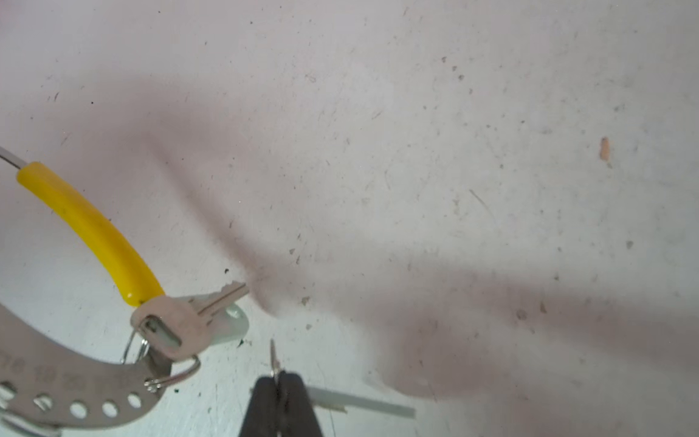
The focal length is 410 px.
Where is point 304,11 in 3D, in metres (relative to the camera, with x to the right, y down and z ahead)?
(-0.025, -0.106, 0.212)

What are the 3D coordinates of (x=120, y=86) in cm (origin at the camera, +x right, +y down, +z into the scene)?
(-16.9, -9.1, 26.7)

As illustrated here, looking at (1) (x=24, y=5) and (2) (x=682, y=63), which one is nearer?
(2) (x=682, y=63)

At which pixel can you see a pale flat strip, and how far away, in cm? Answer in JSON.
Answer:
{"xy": [370, 405], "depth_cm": 15.1}

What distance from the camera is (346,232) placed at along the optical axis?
170mm

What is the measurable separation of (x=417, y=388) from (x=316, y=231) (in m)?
0.064

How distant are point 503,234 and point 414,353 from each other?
4.8cm

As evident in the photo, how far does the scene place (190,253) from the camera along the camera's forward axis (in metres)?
0.199

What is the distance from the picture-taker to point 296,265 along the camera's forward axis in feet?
0.573

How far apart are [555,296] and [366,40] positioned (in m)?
0.124

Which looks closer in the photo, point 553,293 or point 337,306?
point 553,293

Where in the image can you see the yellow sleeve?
(92, 230)

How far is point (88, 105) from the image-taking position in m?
0.279

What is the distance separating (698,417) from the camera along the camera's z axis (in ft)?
0.406

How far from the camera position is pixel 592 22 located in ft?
0.508

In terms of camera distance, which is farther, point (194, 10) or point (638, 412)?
point (194, 10)

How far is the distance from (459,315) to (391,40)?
0.113 m

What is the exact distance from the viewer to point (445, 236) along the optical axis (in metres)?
0.156

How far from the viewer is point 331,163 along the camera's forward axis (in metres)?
0.181
